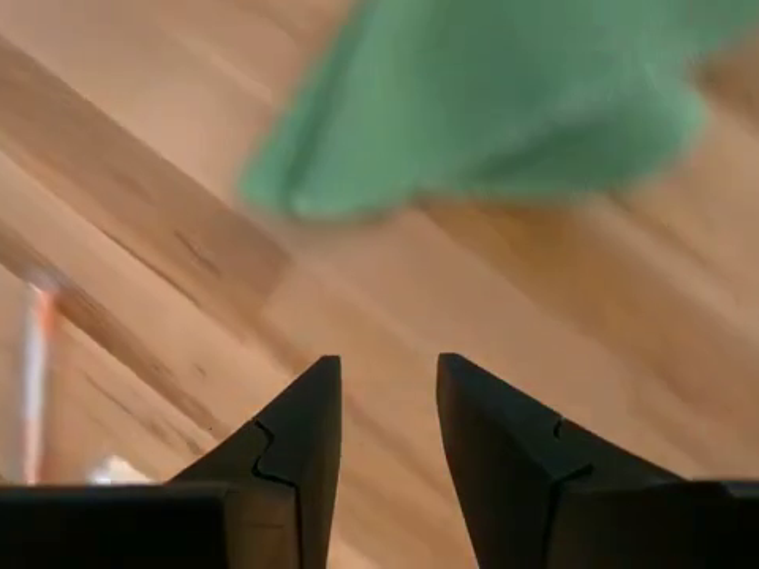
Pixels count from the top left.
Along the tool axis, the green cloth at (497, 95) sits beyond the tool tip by 9 centimeters.
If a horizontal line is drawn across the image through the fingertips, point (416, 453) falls below it.
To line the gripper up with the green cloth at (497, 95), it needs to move 4 centimeters right.
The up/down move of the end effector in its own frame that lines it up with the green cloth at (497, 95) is 5 centimeters up.
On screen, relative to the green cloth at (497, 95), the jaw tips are lower.
